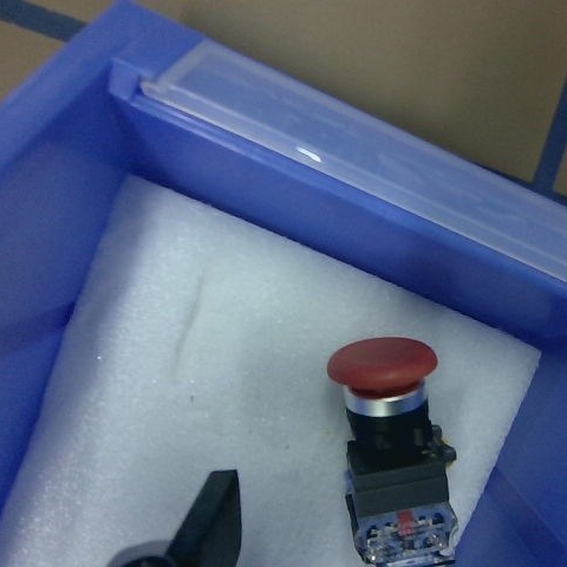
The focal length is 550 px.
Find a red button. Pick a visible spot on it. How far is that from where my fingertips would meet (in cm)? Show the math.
Where the fingertips would meet: pixel (402, 482), depth ≈ 16.0 cm
Red button: pixel (384, 366), depth ≈ 17.9 cm
Forward = object depth − fingertip depth = 17.9 − 16.0 = 1.9 cm
Right of the fingertips ≈ -0.4 cm
Down from the fingertips ≈ -3.1 cm
Distance = √(forward² + right² + down²) = √(1.9² + (-0.4)² + (-3.1)²) = 3.7 cm
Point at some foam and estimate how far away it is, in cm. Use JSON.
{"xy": [208, 324], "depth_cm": 19.9}
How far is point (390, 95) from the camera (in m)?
0.23
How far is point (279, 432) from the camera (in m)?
0.20
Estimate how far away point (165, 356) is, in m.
0.20
